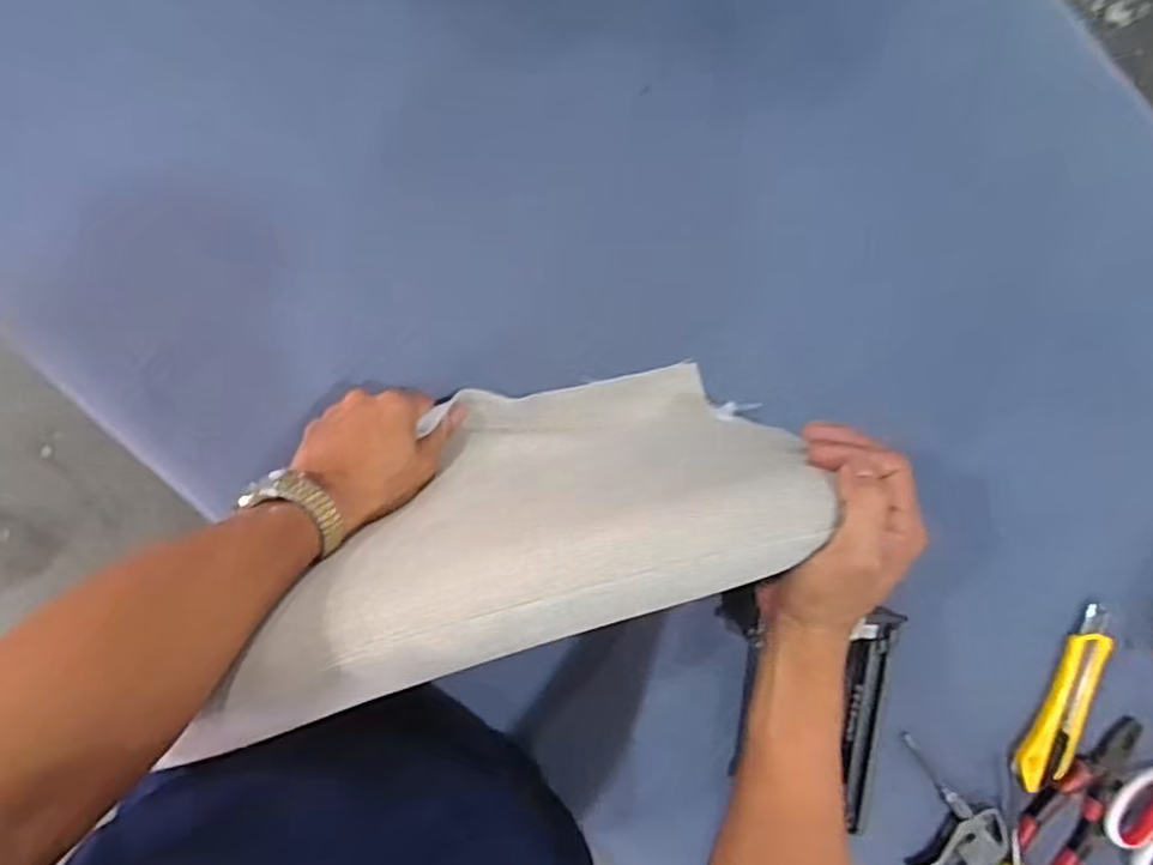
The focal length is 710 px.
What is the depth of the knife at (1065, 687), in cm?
59.1
